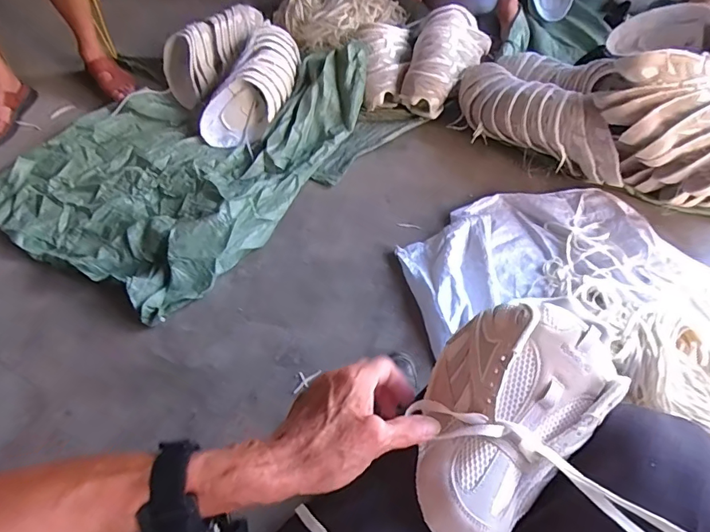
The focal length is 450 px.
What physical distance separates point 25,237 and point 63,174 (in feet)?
0.648

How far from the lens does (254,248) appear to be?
1.036m

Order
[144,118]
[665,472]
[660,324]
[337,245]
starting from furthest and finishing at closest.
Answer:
[144,118] > [337,245] > [660,324] > [665,472]

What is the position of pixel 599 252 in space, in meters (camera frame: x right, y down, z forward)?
(0.555, -0.031, 1.030)

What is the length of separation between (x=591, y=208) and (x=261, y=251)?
809 millimetres

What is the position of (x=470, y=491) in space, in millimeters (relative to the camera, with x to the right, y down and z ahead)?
(82, 159, 319)

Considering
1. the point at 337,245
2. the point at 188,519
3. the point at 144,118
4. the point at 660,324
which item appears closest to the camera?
the point at 188,519

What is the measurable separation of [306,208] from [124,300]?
0.453 metres

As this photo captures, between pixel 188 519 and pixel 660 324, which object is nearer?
pixel 188 519

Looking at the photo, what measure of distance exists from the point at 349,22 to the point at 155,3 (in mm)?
572

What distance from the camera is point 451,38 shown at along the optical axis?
4.083 feet

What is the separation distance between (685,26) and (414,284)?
88.3cm

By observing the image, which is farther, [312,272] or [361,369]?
[312,272]

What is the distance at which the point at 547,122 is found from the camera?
108.9cm

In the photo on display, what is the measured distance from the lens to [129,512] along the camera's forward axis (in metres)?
0.276

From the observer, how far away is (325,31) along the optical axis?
142.0 cm

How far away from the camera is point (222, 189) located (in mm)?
1089

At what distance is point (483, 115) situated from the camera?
1197mm

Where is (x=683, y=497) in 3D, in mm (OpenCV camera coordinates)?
(233, 164, 322)

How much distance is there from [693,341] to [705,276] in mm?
209

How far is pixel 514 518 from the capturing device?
0.352 metres

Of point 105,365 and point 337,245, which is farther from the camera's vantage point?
point 337,245

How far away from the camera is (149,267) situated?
99.8cm
